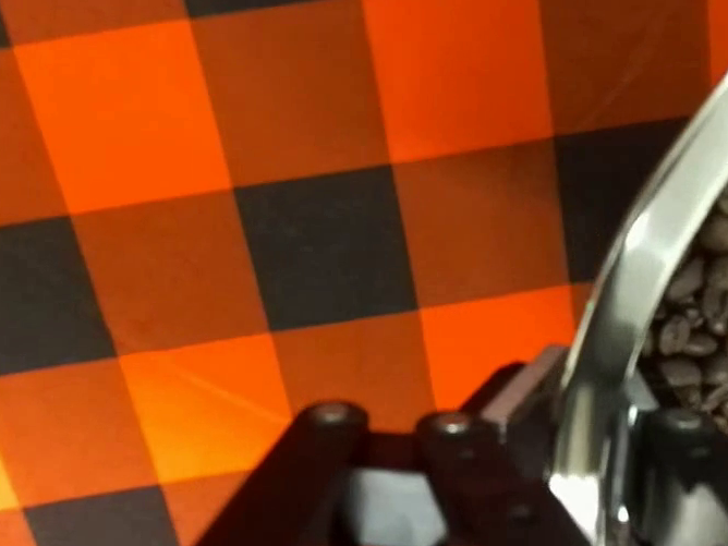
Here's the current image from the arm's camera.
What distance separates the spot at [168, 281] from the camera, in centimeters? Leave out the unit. 21.1
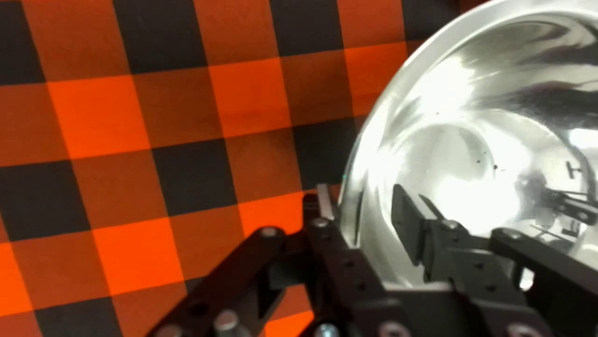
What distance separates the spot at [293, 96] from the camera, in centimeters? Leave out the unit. 20.4
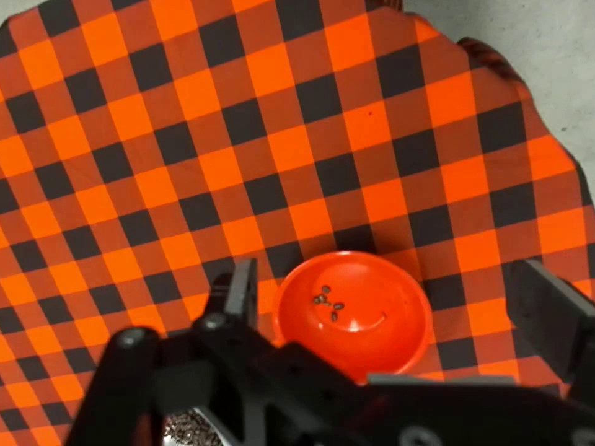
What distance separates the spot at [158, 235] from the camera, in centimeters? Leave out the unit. 53.6
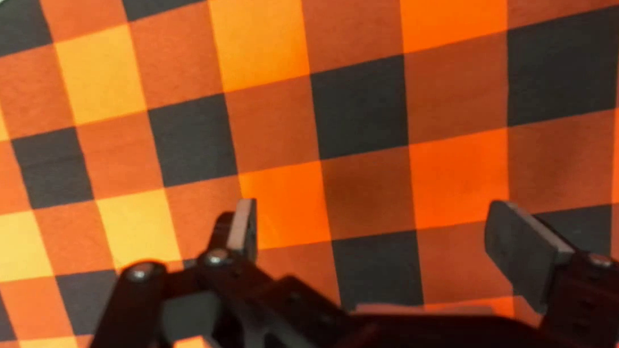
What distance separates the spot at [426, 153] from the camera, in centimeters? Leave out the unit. 19.2
